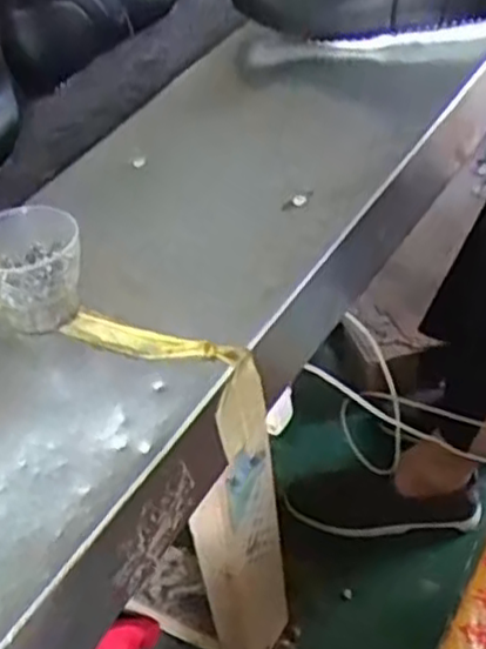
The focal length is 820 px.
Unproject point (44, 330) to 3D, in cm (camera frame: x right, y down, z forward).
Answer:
(-11.5, 0.6, 47.9)

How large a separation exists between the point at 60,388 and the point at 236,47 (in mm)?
433

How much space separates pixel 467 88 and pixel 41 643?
0.59m

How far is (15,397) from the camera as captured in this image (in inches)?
17.30

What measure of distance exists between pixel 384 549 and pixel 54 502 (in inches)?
34.24

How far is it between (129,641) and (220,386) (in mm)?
717

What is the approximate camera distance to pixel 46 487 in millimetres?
391

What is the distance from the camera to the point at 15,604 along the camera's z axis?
1.112 ft

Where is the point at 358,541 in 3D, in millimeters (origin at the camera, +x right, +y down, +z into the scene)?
(171, 320, 1170)

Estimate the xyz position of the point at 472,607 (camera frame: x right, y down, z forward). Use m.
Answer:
(0.171, 0.208, 0.578)

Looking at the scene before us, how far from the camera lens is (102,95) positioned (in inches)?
31.43

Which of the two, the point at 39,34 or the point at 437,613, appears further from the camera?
the point at 437,613

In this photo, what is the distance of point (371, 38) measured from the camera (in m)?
0.72

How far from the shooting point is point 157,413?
0.42 m

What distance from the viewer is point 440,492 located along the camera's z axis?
1141 mm

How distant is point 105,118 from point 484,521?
0.81 m

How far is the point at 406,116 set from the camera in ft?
2.50

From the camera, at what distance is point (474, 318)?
980 mm

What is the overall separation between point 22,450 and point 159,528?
80mm
